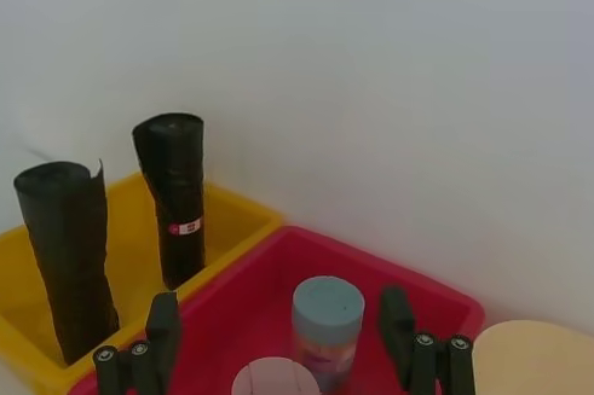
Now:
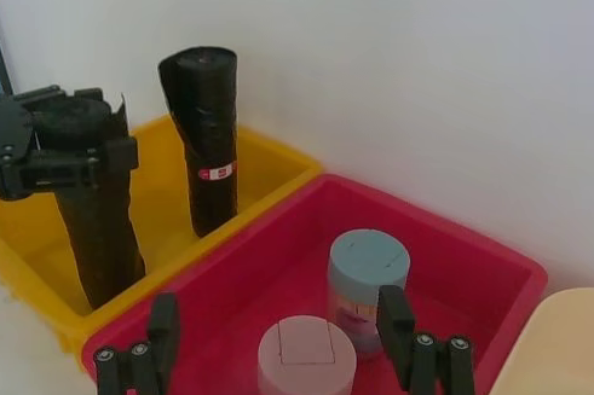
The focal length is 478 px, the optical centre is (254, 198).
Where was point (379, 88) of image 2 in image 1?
[331, 149]
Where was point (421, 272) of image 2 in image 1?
[377, 313]
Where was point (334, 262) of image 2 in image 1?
[297, 307]
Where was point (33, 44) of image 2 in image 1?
[2, 106]
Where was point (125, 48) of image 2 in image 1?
[95, 112]
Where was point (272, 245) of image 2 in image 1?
[240, 294]
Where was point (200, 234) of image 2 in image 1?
[170, 287]
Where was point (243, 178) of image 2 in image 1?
[211, 232]
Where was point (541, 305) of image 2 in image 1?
[480, 337]
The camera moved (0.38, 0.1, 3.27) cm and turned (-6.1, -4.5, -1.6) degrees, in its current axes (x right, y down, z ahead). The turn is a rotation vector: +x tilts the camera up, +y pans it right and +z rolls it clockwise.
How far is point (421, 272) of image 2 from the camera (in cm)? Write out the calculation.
Same point in image 1: (377, 313)
Lens distortion: small
With the camera's turn undone = (377, 313) rotated by (6.1, 4.5, 1.6) degrees = (412, 266)
Disparity in x = 412 − 421 = -9 px, too small to triangulate
Depth ≈ 35.9 cm
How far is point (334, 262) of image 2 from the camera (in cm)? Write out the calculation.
Same point in image 1: (297, 307)
Lens distortion: small
With the camera's turn undone = (297, 307) rotated by (6.1, 4.5, 1.6) degrees = (332, 257)
Disparity in y = 257 − 262 = -5 px, too small to triangulate
Depth ≈ 28.9 cm
